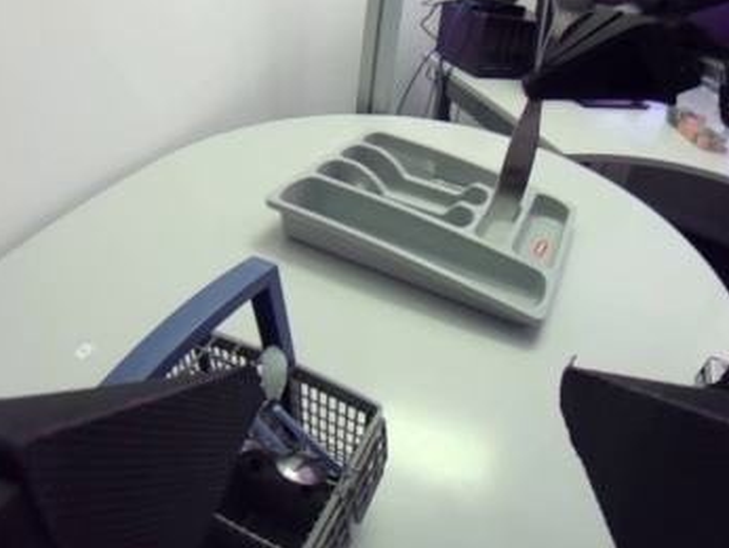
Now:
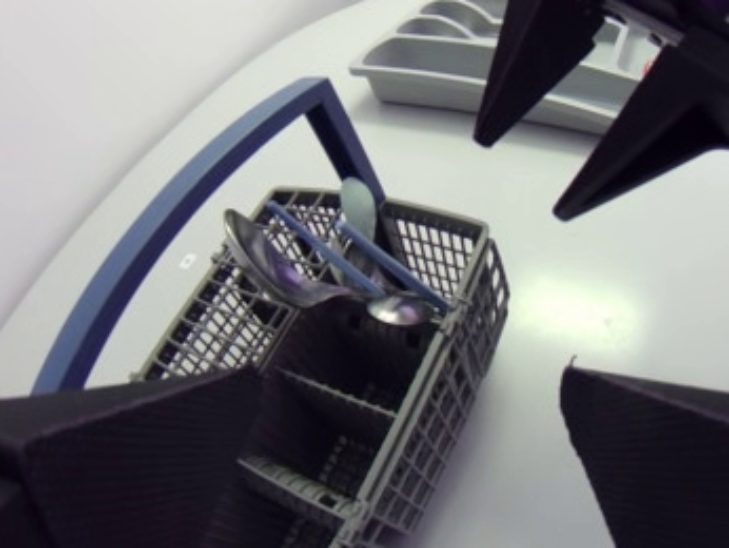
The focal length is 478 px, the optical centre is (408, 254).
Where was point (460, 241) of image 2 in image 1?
[355, 412]
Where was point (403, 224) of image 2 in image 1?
[307, 387]
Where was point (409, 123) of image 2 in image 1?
[312, 266]
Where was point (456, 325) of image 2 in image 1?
[348, 490]
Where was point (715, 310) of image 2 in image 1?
[566, 481]
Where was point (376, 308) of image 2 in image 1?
[281, 465]
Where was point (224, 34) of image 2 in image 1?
[155, 121]
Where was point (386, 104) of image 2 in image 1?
[292, 240]
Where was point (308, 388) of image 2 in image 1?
[215, 521]
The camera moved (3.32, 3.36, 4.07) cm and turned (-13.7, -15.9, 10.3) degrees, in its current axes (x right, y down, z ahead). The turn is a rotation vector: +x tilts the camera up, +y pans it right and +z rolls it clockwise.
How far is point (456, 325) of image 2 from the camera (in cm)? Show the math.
Match in image 1: (348, 490)
Lens distortion: too large to triangulate
Depth by eye ≈ 21.4 cm
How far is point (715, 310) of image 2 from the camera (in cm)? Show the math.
Match in image 1: (566, 481)
Lens distortion: too large to triangulate
Depth by eye ≈ 30.4 cm
